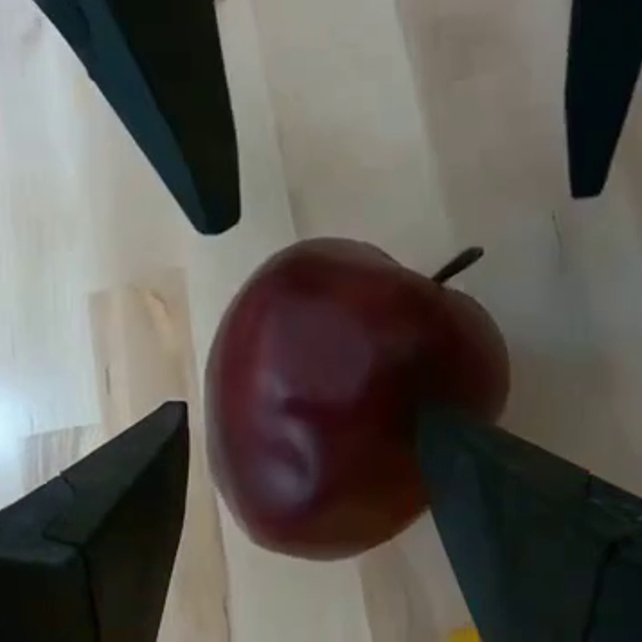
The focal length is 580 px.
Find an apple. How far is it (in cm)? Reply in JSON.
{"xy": [356, 400], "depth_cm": 11.3}
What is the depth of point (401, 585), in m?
0.165
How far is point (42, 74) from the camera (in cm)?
24.6
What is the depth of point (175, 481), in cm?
9.2
